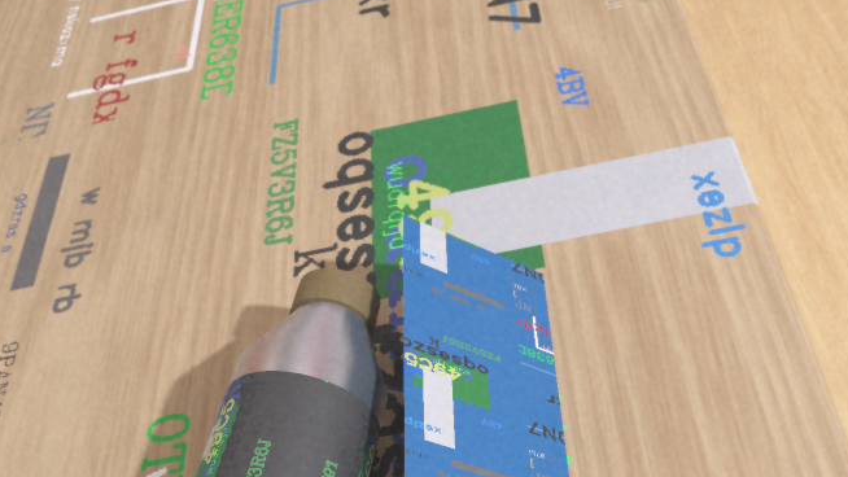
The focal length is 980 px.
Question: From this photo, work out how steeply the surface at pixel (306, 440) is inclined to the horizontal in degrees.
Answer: 34°

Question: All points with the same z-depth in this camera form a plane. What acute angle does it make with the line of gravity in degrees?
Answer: 46°

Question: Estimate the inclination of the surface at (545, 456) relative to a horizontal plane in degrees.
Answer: 46°

